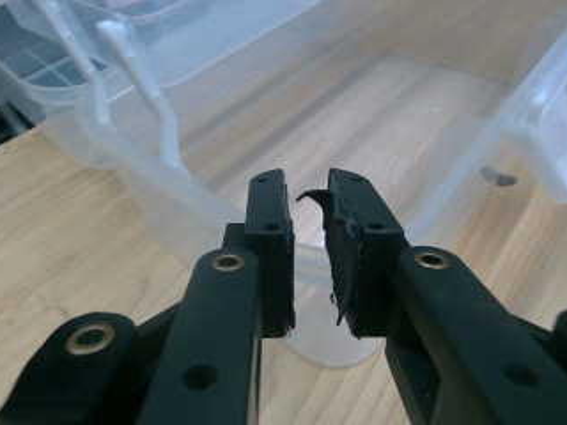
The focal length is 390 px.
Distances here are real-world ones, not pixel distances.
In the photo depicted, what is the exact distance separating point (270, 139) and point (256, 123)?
28mm

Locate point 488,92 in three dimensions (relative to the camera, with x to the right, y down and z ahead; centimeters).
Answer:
(18.1, -10.6, 34.0)

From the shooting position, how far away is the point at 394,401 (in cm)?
18.3

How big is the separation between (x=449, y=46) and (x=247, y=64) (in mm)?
214

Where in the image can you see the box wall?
[151, 186]

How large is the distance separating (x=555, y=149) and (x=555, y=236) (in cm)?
7.5

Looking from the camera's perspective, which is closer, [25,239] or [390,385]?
[390,385]

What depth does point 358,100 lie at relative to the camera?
1.152 feet

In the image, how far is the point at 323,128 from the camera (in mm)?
328

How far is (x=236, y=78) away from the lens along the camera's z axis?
38.3cm

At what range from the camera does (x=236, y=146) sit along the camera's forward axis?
323 millimetres

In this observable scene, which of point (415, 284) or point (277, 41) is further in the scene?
point (277, 41)

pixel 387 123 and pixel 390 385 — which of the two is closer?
pixel 390 385

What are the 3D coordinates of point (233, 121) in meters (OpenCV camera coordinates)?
(-0.046, -0.082, 0.347)

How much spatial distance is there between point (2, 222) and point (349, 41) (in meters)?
0.381

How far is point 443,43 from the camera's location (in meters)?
0.410

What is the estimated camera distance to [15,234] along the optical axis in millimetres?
282

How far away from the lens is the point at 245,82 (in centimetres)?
39.2
